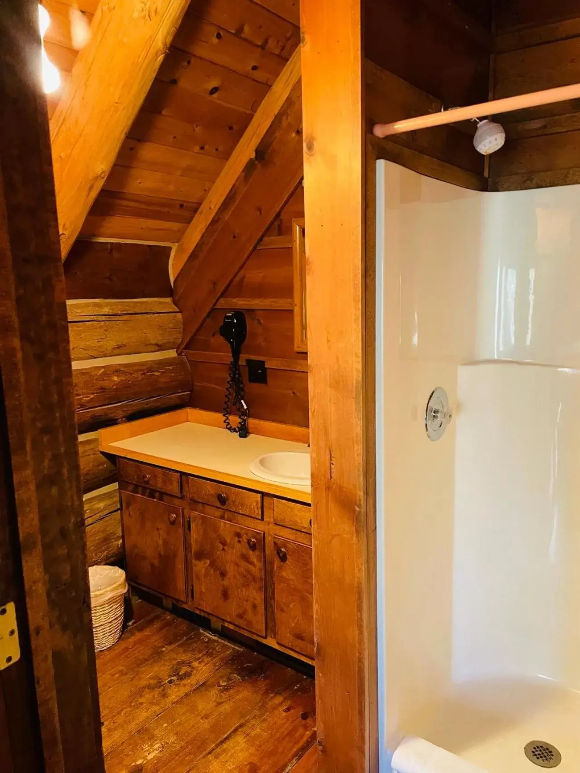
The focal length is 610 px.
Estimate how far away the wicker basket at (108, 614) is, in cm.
248.6
